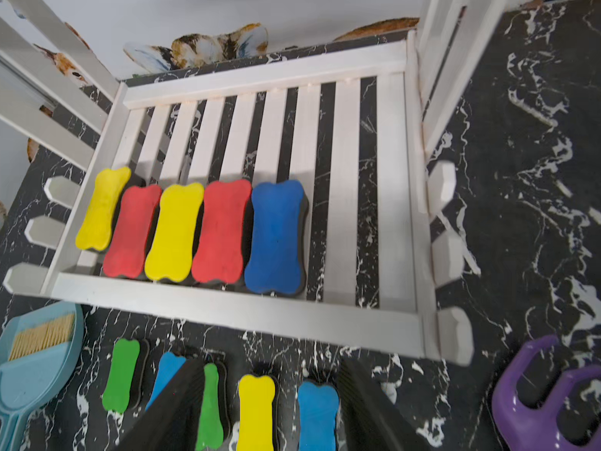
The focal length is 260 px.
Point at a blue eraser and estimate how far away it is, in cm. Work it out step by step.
Position in the image: (273, 271)
Opposite edges: (274, 291), (277, 183)
Size in the image = sqrt((277 - 274)^2 + (291 - 183)^2) = 108 px
Physical size: about 6.6 cm
Depth = focal length * physical size / size in the image = 260 * 6.6 / 108 = 15.9 cm
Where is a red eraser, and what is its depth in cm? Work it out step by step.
Position in the image: (123, 260)
Opposite edges: (121, 275), (143, 187)
Size in the image = sqrt((143 - 121)^2 + (275 - 187)^2) = 91 px
Physical size: about 6.7 cm
Depth = focal length * physical size / size in the image = 260 * 6.7 / 91 = 19.1 cm
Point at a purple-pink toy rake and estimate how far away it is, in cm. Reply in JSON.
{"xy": [526, 426], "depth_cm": 20.6}
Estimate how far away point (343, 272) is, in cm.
16.5
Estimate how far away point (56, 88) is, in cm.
21.9
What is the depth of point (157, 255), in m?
0.184
